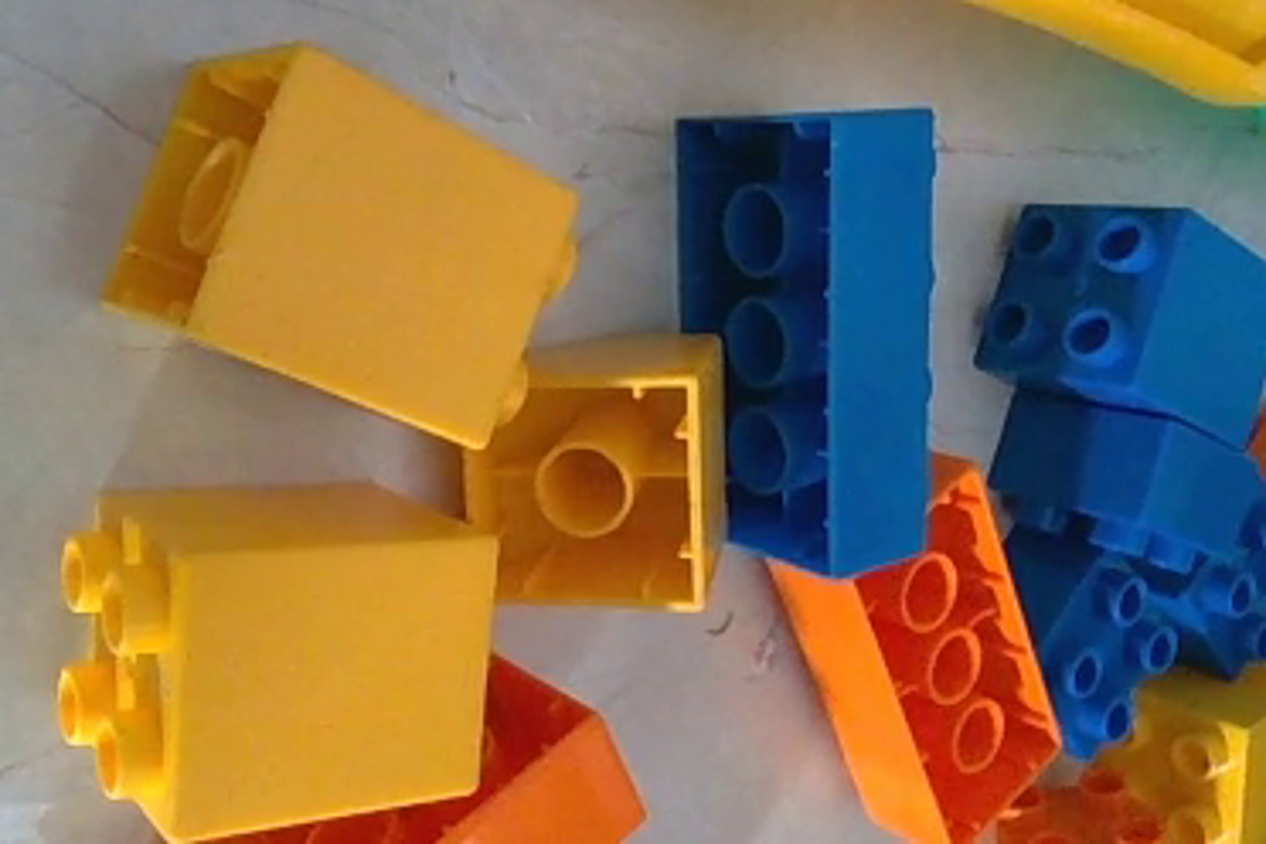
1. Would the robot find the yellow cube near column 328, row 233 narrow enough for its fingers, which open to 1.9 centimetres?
No
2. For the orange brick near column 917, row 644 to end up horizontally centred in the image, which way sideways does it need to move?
Left
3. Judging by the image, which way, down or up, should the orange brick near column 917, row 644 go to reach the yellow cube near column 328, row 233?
Up
